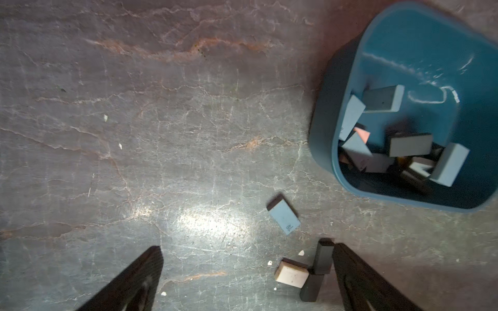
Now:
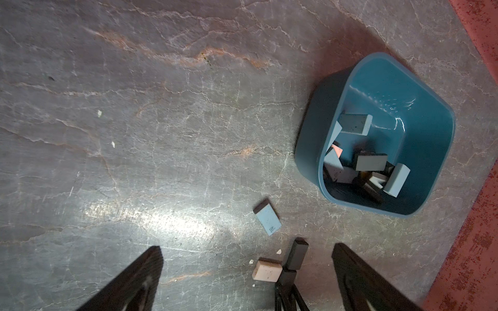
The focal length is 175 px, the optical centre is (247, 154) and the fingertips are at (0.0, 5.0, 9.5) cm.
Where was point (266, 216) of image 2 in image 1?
[281, 213]
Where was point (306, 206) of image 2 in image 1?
[329, 201]
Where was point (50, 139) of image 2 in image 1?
[68, 145]
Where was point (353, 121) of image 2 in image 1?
[379, 97]
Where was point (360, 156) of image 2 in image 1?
[394, 139]
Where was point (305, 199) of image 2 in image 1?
[328, 194]
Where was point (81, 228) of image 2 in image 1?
[100, 226]
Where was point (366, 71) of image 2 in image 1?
[387, 30]
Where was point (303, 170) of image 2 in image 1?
[320, 160]
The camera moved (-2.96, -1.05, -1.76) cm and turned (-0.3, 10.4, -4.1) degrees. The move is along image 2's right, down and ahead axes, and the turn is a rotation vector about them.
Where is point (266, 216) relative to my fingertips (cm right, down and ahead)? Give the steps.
Same point in image 1: (281, 213)
Lens distortion: small
Without the rotation = (281, 213) rotated by (0.3, -10.4, 4.1) degrees = (245, 212)
Parallax in x = 245 − 266 = -21 px
Pixels from centre = 245 − 247 = -2 px
Depth = (focal length × move right − pixels from centre × move ahead) ÷ parallax = (175 × (-2.96) − (-2) × (-1.76)) ÷ (-21) = (-518 − 3.52) ÷ (-21) = -521.52 ÷ (-21) = 24.8 cm
Right of the camera ≈ 2.7 cm
Down from the camera ≈ 8.2 cm
From the fingertips = (right, down, depth) − fingertips = (2.7, 8.2, 24.8) − (0.0, 5.0, 9.5) = (2.7, 3.2, 15.3) cm
Between the fingers? no
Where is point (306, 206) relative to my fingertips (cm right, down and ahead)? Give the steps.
Same point in image 1: (329, 201)
Lens distortion: small
Without the rotation = (329, 201) rotated by (0.3, -10.4, 4.1) degrees = (290, 201)
Parallax in x = 290 − 306 = -16 px
Pixels from centre = 290 − 247 = 43 px
Depth = (focal length × move right − pixels from centre × move ahead) ÷ parallax = (175 × (-2.96) − 43 × (-1.76)) ÷ (-16) = (-518 − (-75.68)) ÷ (-16) = -442.32 ÷ (-16) = 27.6 cm
Right of the camera ≈ 9.3 cm
Down from the camera ≈ 7.7 cm
From the fingertips = (right, down, depth) − fingertips = (9.3, 7.7, 27.6) − (0.0, 5.0, 9.5) = (9.3, 2.7, 18.1) cm
Between the fingers? no
